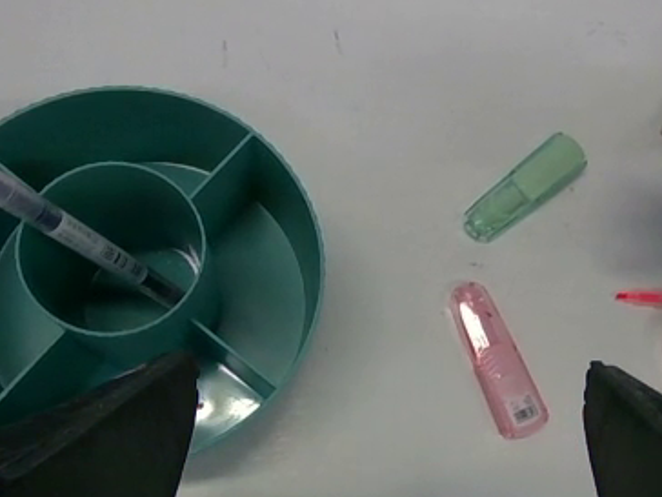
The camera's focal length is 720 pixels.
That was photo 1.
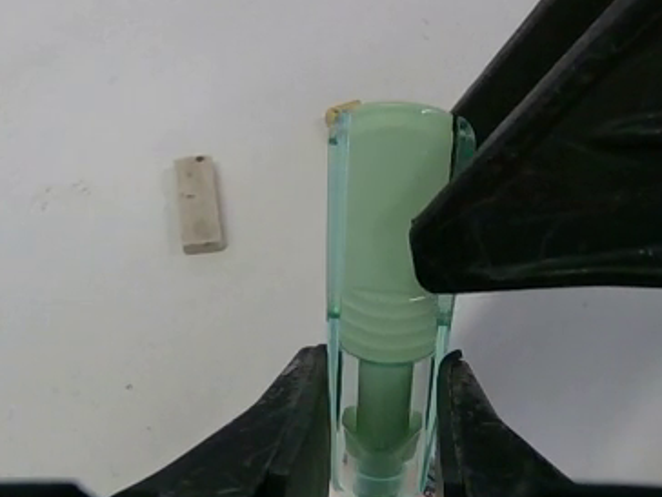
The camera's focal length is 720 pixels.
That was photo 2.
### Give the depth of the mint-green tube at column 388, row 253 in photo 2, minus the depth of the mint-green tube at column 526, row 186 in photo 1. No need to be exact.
-268 mm.

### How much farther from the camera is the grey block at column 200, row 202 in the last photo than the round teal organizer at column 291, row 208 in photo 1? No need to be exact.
63 mm.

